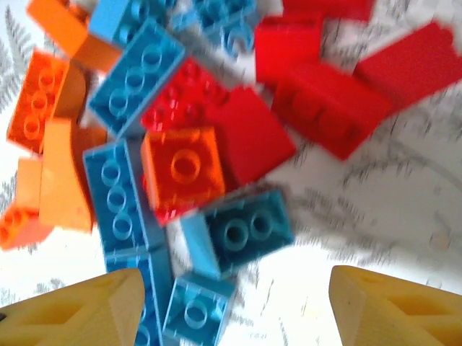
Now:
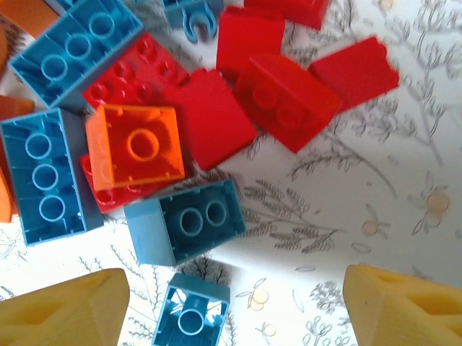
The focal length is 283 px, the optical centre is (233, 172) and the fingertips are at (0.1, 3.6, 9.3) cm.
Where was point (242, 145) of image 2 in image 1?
[282, 158]
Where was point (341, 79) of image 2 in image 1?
[394, 76]
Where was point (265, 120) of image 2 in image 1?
[307, 129]
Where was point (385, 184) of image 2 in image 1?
[456, 190]
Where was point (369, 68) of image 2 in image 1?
[430, 59]
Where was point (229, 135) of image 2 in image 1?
[268, 150]
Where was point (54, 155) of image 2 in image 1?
[123, 178]
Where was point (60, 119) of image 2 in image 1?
[126, 147]
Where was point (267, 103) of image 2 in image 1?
[308, 113]
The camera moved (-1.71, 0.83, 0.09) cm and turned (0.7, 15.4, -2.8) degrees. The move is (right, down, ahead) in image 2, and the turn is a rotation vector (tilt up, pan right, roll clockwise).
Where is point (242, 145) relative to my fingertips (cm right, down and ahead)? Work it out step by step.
In image 1: (282, 158)
Lens distortion: small
Corrected for the turn = (282, 158) rotated by (-0.7, -15.4, 2.8) degrees = (206, 162)
Shift in x = 206 - 242 = -36 px
Pixels from centre = 206 - 233 = -27 px
Depth = (focal length * move right - pixels from centre * move ahead) / shift = (283 * (-1.71) - (-27) * 0.09) / (-36) = (-483.93 - (-2.43)) / (-36) = -481.5 / (-36) = 13.4 cm
Right of the camera = (x - centre x) * depth / focal length = (242 - 233) * 13.4 / 283 = 0.4 cm
Down from the camera = (y - centre y) * depth / focal length = (145 - 172) * 13.4 / 283 = -1.3 cm
From the fingertips = (right, down, depth) - fingertips = (0.4, -1.3, 13.4) - (0.1, 3.6, 9.3) = (0.3, -4.9, 4.1) cm
Between the fingers? no
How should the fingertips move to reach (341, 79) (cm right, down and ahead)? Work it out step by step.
In image 1: (394, 76)
Lens distortion: small
Corrected for the turn = (394, 76) rotated by (-0.7, -15.4, 2.8) degrees = (308, 95)
Shift in x = 308 - 341 = -33 px
Pixels from centre = 308 - 233 = 75 px
Depth = (focal length * move right - pixels from centre * move ahead) / shift = (283 * (-1.71) - 75 * 0.09) / (-33) = (-483.93 - 6.75) / (-33) = -490.68 / (-33) = 14.9 cm
Right of the camera: about 5.8 cm
Down from the camera: about -5.0 cm
From the fingertips = (right, down, depth) - fingertips = (5.8, -5.0, 14.9) - (0.1, 3.6, 9.3) = (5.7, -8.6, 5.6) cm
Between the fingers? no
